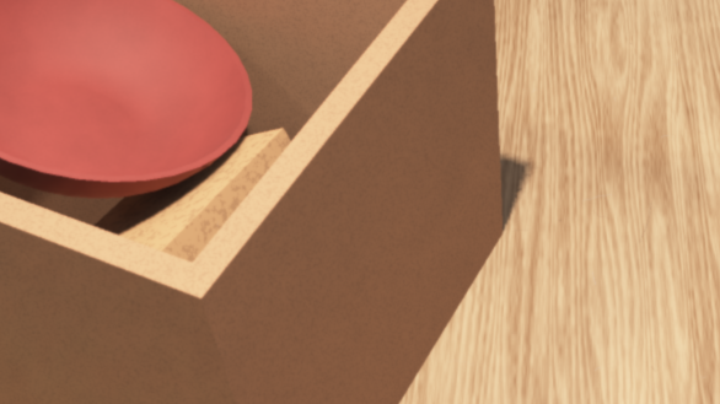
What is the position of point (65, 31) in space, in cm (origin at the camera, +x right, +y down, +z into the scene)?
(-13.8, -8.0, 52.4)

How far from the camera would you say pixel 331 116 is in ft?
1.209

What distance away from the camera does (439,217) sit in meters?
0.470

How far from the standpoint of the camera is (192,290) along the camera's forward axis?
1.053 feet

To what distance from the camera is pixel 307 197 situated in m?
0.360

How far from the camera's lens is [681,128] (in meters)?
0.593

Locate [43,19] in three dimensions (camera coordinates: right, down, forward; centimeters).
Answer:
(-14.7, -8.5, 51.9)

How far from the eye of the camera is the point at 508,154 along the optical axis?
0.594 m

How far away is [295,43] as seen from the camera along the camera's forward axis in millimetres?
518

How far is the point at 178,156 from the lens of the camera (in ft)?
1.608

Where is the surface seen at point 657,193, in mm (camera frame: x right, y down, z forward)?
(147, -4, 562)

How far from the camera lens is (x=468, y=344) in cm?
50.9
